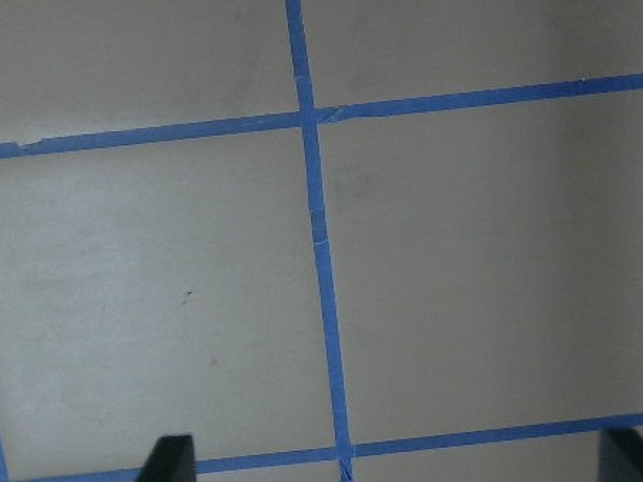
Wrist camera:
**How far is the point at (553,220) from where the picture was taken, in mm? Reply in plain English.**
The point at (553,220) appears at a camera distance of 447 millimeters.

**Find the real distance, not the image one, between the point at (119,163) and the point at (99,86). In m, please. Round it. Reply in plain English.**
The straight-line distance between the point at (119,163) and the point at (99,86) is 0.05 meters.

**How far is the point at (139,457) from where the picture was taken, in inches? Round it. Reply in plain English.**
The camera sees the point at (139,457) at a depth of 19 inches.

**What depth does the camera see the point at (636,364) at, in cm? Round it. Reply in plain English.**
The camera sees the point at (636,364) at a depth of 47 centimeters.

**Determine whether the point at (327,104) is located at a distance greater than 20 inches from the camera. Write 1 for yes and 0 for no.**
0

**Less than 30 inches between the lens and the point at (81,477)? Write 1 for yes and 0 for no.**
1

